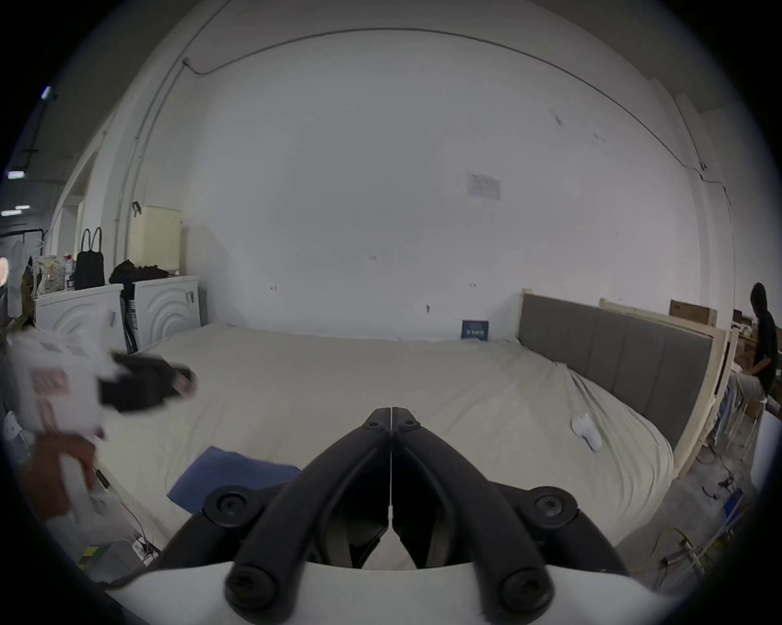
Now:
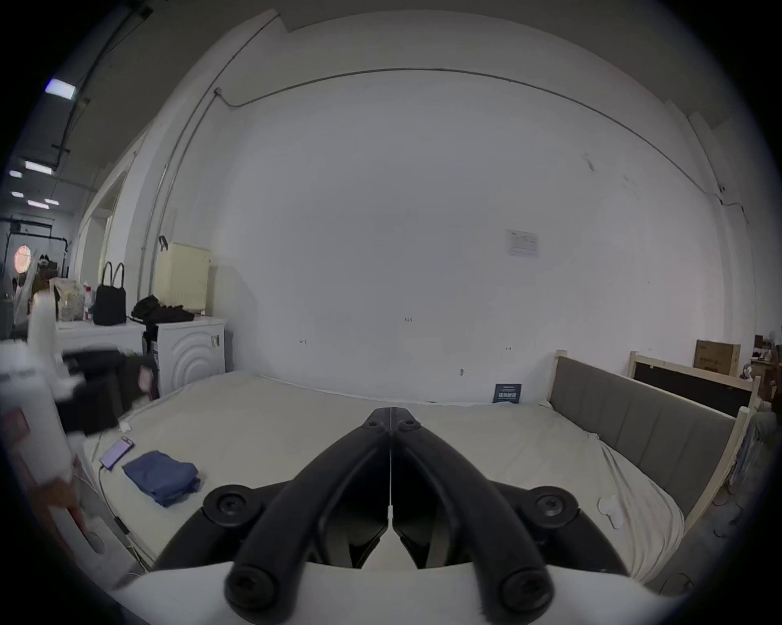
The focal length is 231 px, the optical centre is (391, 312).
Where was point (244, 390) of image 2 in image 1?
[218, 336]
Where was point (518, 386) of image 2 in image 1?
[485, 323]
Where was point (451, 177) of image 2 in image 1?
[415, 125]
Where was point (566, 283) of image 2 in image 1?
[530, 226]
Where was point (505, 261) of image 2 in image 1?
[468, 202]
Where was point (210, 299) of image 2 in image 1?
[183, 258]
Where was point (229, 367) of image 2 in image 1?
[204, 321]
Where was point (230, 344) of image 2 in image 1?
[204, 301]
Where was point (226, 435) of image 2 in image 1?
[198, 371]
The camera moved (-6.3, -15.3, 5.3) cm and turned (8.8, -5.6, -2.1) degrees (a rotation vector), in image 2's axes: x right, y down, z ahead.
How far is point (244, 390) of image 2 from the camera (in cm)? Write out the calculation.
In image 1: (218, 336)
Lens distortion: too large to triangulate
Estimated depth ≈ 104.3 cm
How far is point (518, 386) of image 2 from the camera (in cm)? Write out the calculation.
In image 1: (485, 323)
Lens distortion: too large to triangulate
Estimated depth ≈ 124.1 cm
